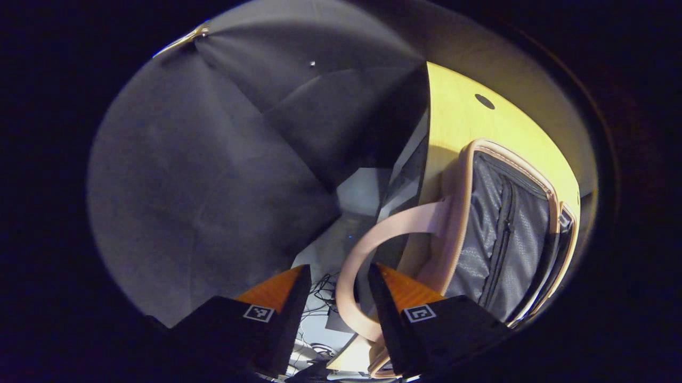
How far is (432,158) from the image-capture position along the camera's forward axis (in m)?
0.199

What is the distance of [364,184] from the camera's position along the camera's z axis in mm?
934

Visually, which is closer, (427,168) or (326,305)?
(427,168)

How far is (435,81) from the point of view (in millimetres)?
250

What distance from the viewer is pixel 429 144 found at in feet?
0.671

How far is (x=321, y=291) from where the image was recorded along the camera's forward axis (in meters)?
0.699

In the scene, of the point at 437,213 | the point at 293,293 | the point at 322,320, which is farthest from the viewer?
the point at 322,320

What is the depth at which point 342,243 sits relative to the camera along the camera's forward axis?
0.864 meters

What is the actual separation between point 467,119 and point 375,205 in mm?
724

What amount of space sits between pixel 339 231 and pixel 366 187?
0.302 metres

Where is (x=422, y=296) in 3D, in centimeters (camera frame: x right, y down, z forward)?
(4.4, 6.6, 7.5)

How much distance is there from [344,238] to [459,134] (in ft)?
2.538

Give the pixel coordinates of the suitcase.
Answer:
(462, 212)

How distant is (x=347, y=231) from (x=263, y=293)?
81.8cm

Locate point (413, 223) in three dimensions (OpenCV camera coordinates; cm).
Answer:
(5.3, 2.5, 12.4)

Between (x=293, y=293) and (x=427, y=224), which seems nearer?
(x=293, y=293)

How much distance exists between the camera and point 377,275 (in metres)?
0.112

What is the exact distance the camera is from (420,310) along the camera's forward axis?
58mm

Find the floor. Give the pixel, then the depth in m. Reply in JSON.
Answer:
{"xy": [316, 254], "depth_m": 0.848}
